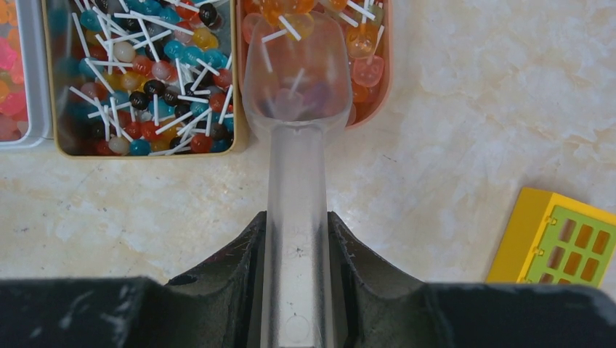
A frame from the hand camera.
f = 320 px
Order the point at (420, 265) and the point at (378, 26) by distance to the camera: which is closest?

the point at (378, 26)

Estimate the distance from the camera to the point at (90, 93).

0.219 m

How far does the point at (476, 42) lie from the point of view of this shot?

0.251 m

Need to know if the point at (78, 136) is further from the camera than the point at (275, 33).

yes

